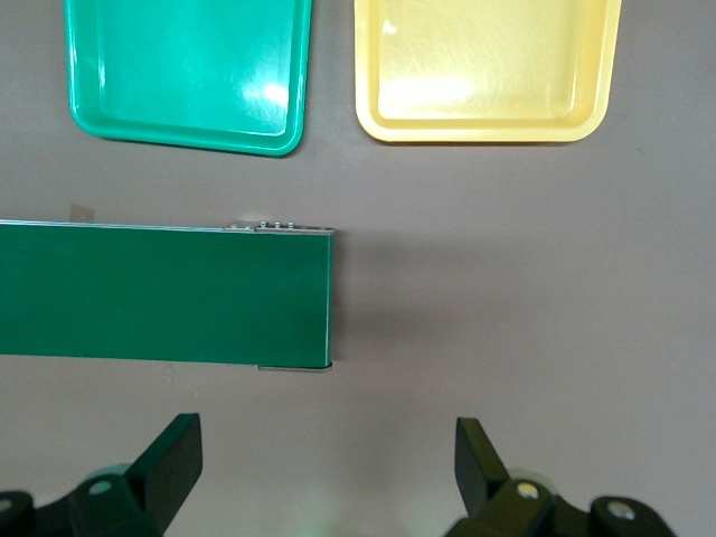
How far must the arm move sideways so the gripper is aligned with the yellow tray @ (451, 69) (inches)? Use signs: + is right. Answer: 4.4
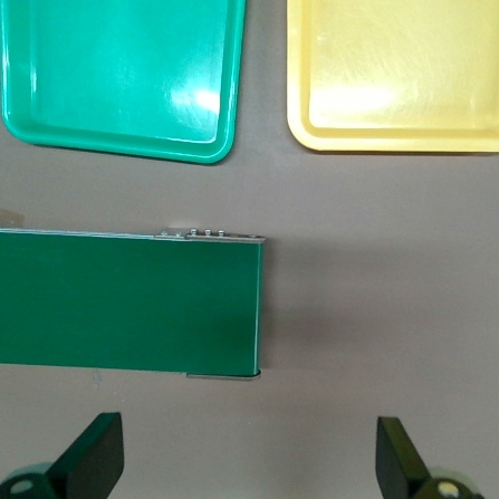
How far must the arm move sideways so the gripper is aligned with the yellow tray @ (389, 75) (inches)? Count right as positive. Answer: 5.2
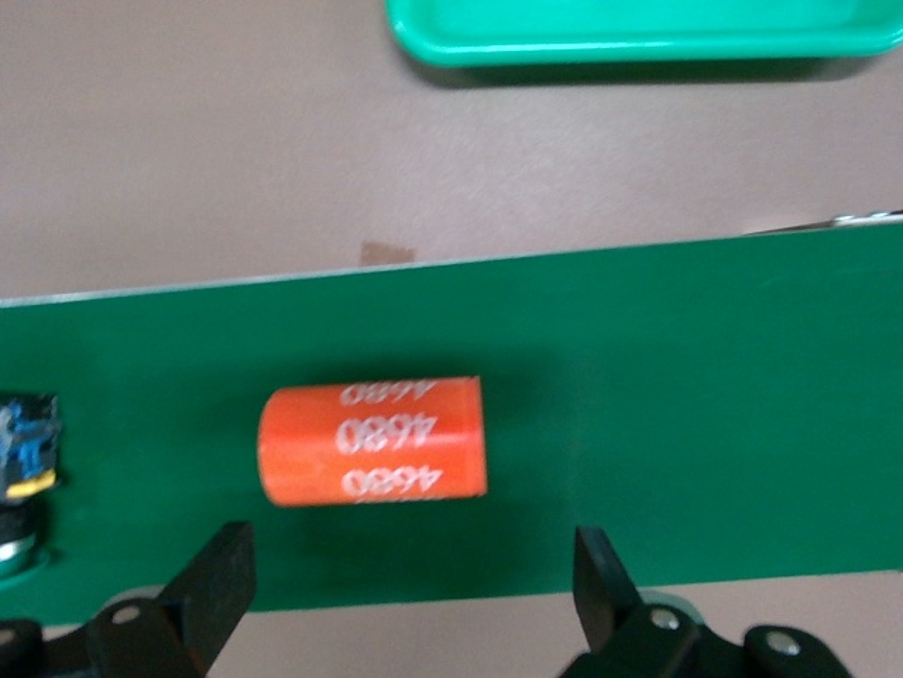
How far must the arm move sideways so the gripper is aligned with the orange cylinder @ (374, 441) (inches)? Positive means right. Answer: -0.6
